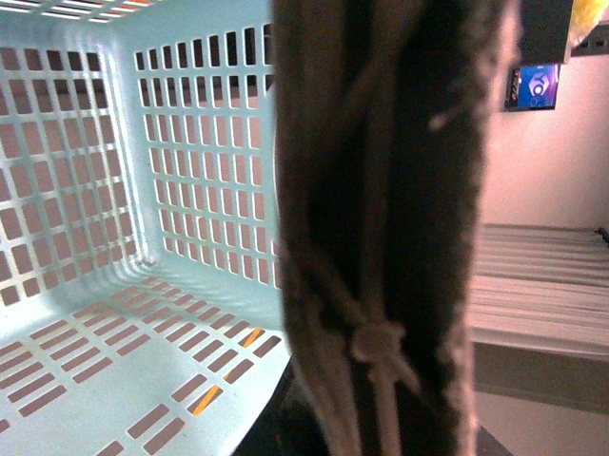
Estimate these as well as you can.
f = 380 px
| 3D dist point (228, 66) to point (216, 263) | 165 mm |
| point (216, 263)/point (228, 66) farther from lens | Point (216, 263) |
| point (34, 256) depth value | 277 mm |
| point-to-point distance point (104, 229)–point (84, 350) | 99 mm |
